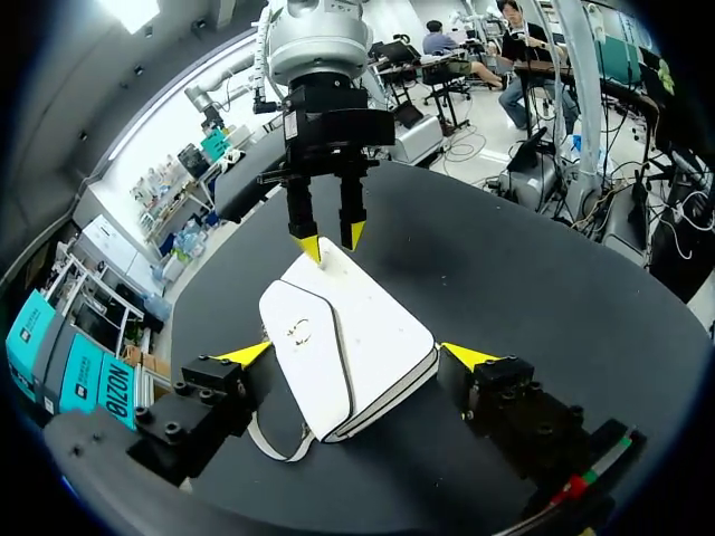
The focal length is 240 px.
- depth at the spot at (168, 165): 323.3 cm
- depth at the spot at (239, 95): 149.1 cm
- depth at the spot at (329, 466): 17.2 cm
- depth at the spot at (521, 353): 16.5 cm
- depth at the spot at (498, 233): 24.7 cm
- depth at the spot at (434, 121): 160.1 cm
